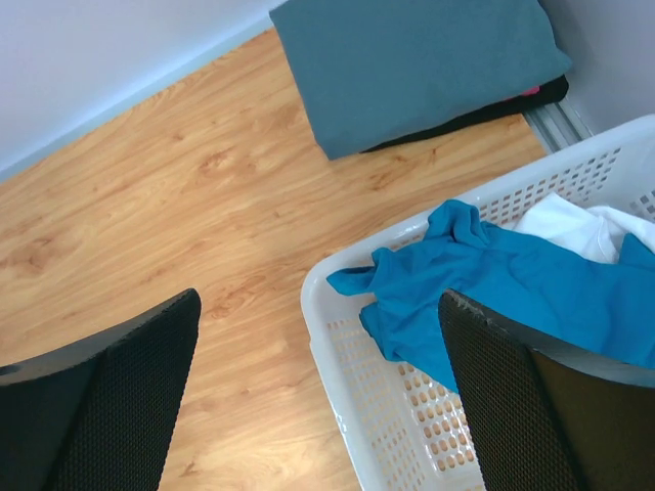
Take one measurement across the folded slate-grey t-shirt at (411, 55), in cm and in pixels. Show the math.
Physical size ≈ 24.0 cm
Endpoints: (295, 83), (549, 24)
Apparent size = sqrt((549 - 295)^2 + (83 - 24)^2) = 261 px
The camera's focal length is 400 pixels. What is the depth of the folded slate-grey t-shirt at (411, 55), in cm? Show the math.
Distance = focal length * physical size / apparent size = 400 * 24.0 / 261 = 36.8 cm
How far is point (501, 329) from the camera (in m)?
0.099
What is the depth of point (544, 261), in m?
0.342
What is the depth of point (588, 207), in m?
0.389
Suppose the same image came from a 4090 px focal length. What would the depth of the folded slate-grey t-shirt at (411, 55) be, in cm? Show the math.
Distance = focal length * physical size / apparent size = 4090 * 24.0 / 261 = 376.1 cm
